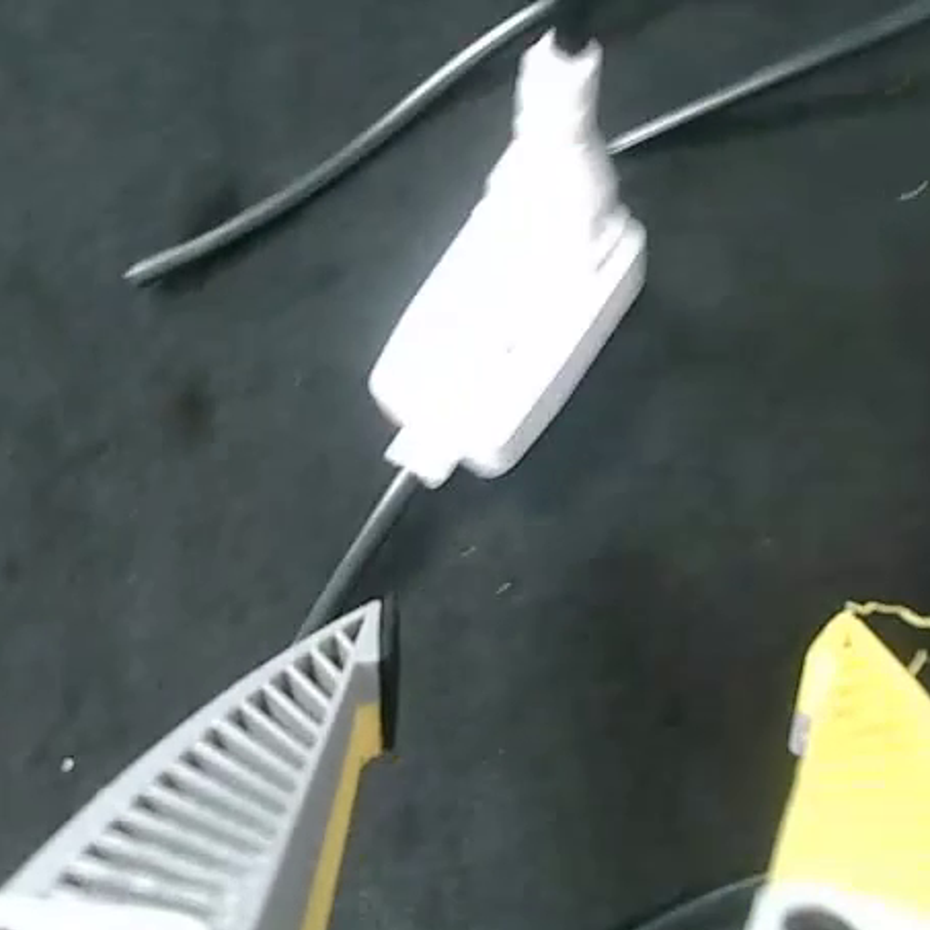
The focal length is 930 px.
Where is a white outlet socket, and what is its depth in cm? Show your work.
Position in the image: (512, 329)
Edges: (456, 238), (620, 318)
Size in the image = √((620 − 456)² + (318 − 238)²) = 182 px
True size ≈ 3.3 cm
Depth = focal length × true size ÷ size in the image = 930 × 3.3 ÷ 182 = 16.9 cm
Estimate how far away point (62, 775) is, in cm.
17.8
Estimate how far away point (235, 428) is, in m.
0.190
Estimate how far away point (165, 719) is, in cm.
17.6
